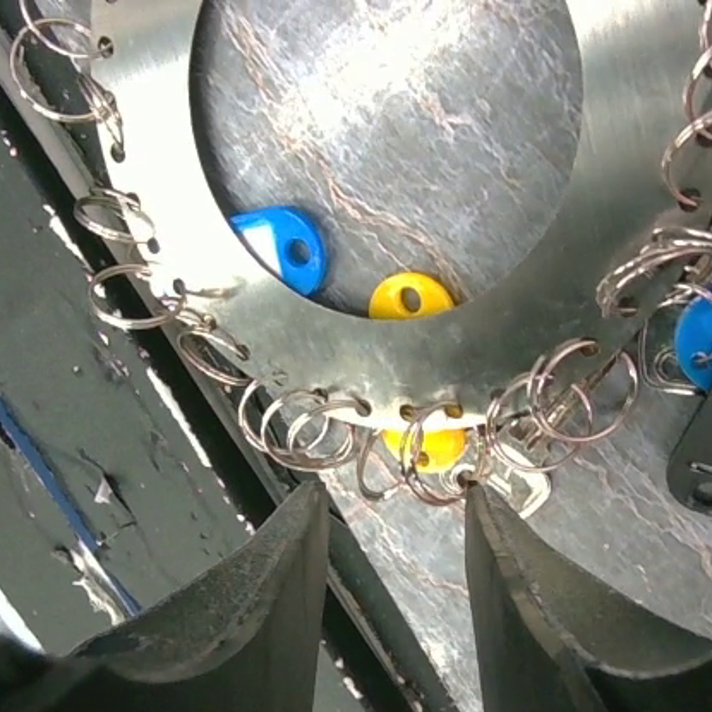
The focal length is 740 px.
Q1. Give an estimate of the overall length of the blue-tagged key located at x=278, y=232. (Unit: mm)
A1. 22 millimetres

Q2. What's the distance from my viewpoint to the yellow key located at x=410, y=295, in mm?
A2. 169 millimetres

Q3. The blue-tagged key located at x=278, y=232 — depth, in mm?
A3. 169 millimetres

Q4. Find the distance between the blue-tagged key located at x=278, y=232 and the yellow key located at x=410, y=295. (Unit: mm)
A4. 34 millimetres

